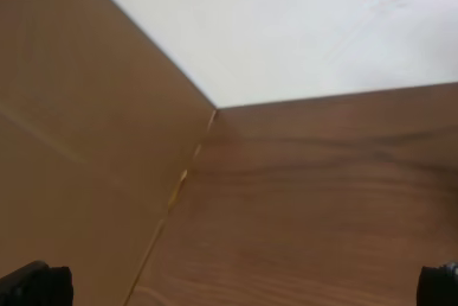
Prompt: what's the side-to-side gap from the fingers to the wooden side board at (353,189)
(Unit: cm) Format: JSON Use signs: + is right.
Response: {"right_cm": 13.0}

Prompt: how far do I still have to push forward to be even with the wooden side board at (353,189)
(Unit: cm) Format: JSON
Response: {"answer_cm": 32.8}

